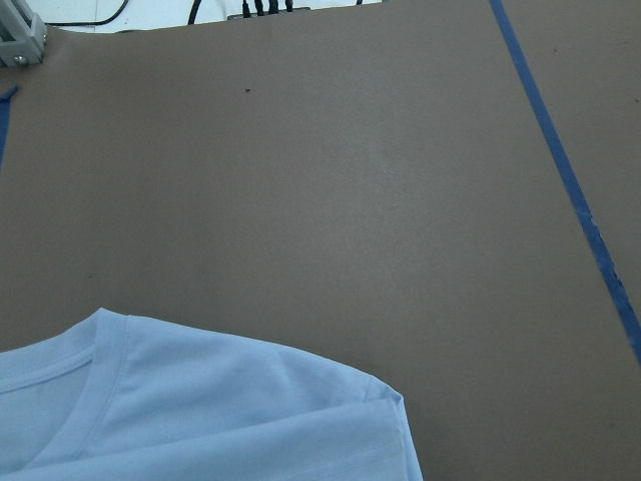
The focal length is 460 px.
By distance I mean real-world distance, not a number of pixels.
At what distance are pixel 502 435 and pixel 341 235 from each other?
0.150m

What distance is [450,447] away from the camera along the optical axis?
0.253 m

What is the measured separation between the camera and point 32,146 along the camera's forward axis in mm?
339

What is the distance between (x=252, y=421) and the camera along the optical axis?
259 millimetres

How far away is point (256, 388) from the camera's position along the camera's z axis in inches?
10.47

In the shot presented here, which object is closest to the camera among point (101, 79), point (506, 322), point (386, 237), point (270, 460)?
point (270, 460)

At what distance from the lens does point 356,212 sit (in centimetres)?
31.4

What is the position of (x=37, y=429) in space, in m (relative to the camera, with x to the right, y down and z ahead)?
(-0.159, 0.106, 0.258)

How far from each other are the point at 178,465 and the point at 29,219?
0.632 feet

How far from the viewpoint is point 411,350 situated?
0.275 meters

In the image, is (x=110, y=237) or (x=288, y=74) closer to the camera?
(x=110, y=237)

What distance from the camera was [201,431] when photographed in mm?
257

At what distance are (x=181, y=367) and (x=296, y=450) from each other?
3.21 inches

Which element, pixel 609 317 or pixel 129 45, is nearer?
pixel 609 317

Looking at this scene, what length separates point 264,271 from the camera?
29.7 cm

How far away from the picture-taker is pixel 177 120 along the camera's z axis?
34.8cm

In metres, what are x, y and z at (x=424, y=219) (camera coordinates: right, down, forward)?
(0.069, -0.013, 0.311)

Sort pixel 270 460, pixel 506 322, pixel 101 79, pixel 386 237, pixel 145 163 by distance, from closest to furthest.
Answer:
pixel 270 460, pixel 506 322, pixel 386 237, pixel 145 163, pixel 101 79

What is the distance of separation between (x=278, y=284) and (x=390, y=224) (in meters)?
0.084

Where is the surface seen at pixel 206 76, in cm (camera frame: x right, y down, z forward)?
(-9.1, -12.8, 36.6)

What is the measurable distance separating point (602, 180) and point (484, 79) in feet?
0.379

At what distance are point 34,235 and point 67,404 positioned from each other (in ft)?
0.381

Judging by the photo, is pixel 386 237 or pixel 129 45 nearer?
pixel 386 237
